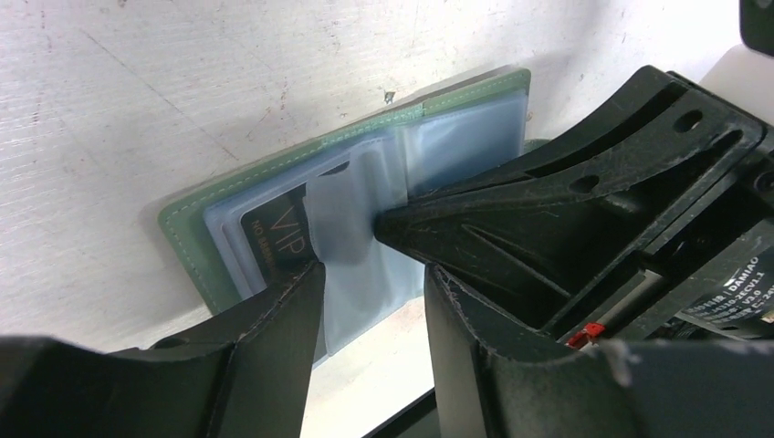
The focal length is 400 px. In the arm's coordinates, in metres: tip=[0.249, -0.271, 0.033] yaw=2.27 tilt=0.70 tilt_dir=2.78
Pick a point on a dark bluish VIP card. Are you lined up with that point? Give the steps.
Dark bluish VIP card: at (275, 224)
Spot straight below the gripper: (344, 244)
Gap right in the picture ≈ -0.027 m
Gap up in the picture ≈ 0.020 m
Picture right, in the arm's axes = (cos(yaw), sin(yaw)) = (cos(2.27), sin(2.27)) = (-0.644, 0.765)
Picture up, in the arm's axes = (-sin(yaw), cos(yaw)) = (-0.765, -0.644)
Move = gap right * picture right + gap up * picture up = -0.027 * (-0.644, 0.765) + 0.020 * (-0.765, -0.644) = (0.002, -0.034) m
Target = tip + move = (0.249, -0.271) + (0.002, -0.034) = (0.251, -0.305) m
Distance to move = sqrt(0.002^2 + (-0.034)^2) = 0.034 m
Lined up (within 0.02 m)? 0.034 >= 0.02, so no
